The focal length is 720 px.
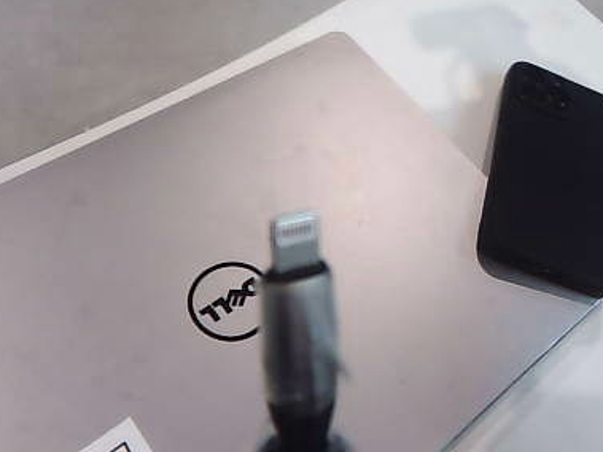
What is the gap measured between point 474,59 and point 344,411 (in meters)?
0.27

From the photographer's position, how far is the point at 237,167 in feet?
1.27

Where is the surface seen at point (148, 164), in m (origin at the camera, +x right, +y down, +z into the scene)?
(-0.079, -0.032, 0.382)

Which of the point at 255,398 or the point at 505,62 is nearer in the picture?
the point at 255,398

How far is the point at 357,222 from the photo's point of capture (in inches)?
15.06

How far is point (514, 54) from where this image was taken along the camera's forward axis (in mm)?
490

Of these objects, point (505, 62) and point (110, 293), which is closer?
point (110, 293)

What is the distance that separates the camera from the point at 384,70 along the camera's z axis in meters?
0.44

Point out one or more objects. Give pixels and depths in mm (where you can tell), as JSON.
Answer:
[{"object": "phone", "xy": [552, 177], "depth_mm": 411}, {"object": "charging cable", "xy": [298, 317]}]

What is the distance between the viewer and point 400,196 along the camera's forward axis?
39.4cm

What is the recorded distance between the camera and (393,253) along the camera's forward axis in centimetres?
37.5

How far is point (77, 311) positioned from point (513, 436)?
0.701 feet

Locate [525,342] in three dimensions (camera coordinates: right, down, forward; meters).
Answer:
(0.113, 0.059, 0.361)

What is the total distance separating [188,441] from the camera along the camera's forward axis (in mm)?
318

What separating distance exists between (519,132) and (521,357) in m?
0.14

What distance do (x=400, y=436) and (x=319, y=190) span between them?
0.436 ft

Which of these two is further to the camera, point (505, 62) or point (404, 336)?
point (505, 62)

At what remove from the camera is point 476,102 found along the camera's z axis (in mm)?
462
